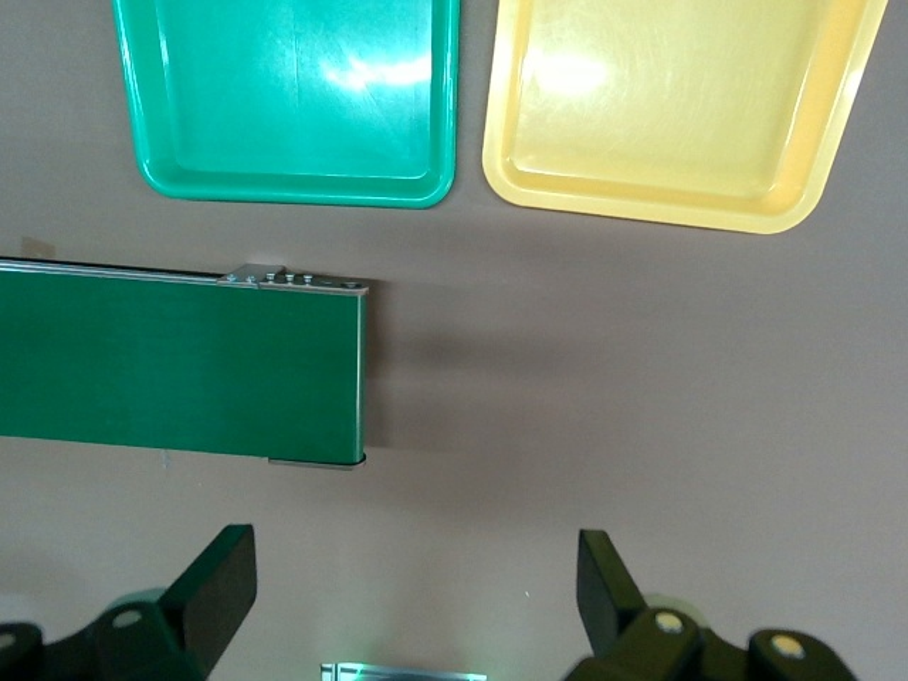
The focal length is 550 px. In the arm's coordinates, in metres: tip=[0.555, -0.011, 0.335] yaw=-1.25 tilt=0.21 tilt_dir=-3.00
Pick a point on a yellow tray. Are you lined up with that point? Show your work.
Yellow tray: at (685, 112)
Where the gripper would land: (455, 290)
Gap right in the image ≈ 0.182 m
Gap up in the image ≈ 0.143 m
Image right, in the arm's axes = (cos(yaw), sin(yaw)) = (cos(-1.25), sin(-1.25)) = (0.315, -0.949)
Image up, in the arm's axes = (-sin(yaw), cos(yaw)) = (0.949, 0.315)
Move = gap right × image right + gap up × image up = 0.182 × (0.315, -0.949) + 0.143 × (0.949, 0.315) = (0.193, -0.128) m
New position = tip + move = (0.555, -0.011) + (0.193, -0.128) = (0.748, -0.139) m
Length of the move = √(0.193² + (-0.128)²) = 0.232 m
Lined up (within 0.02 m)? 0.232 ≥ 0.02, so no
